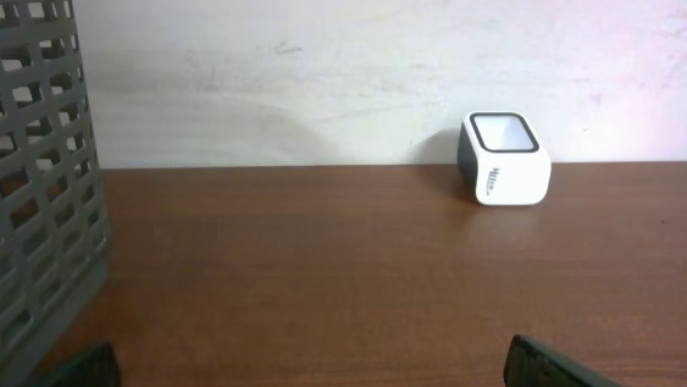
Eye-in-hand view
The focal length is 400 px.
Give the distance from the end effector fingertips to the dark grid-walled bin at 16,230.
The gap is 235 mm.
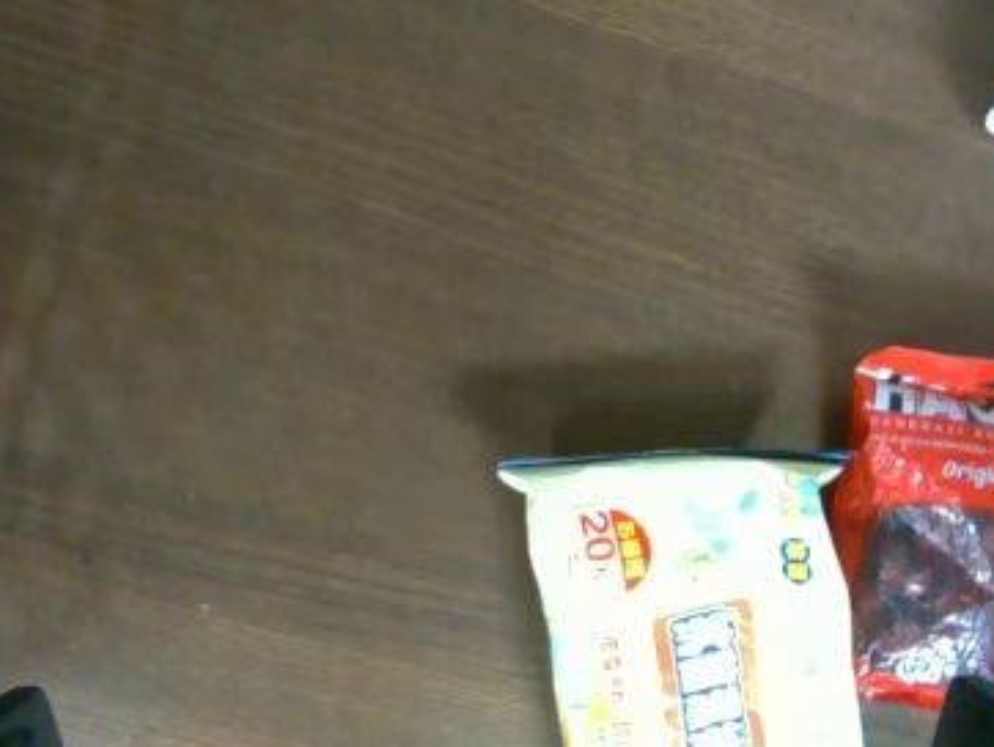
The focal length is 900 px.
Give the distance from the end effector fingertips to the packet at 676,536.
The gap is 255 mm.
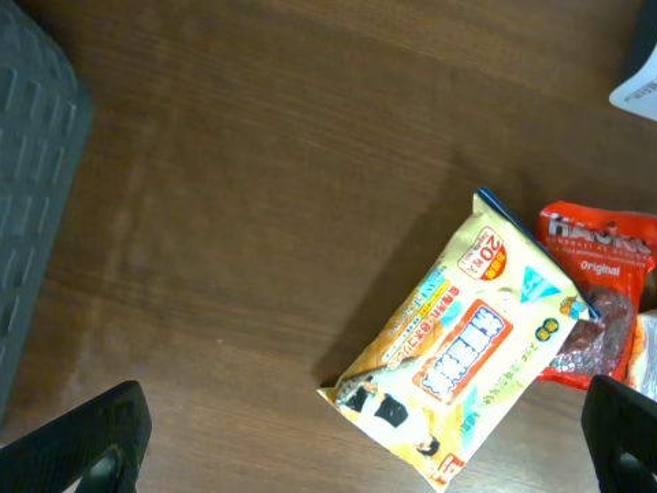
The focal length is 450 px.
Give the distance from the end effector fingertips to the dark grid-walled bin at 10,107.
The gap is 265 mm.
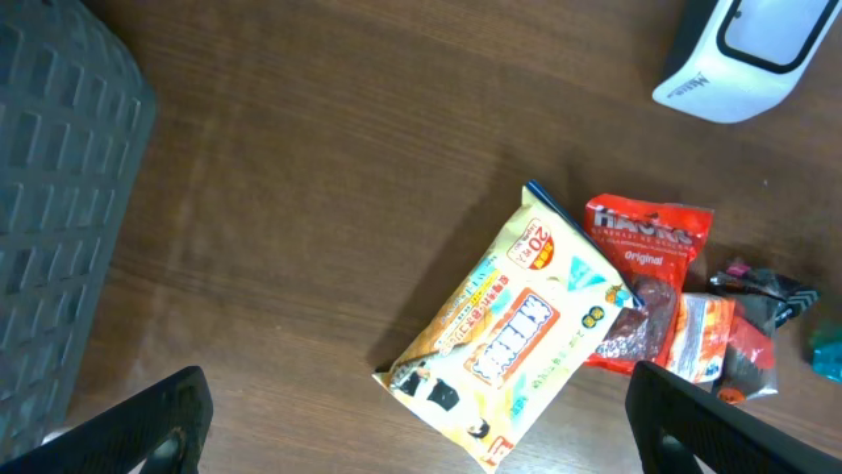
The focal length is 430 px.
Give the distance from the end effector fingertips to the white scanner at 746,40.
The gap is 387 mm.
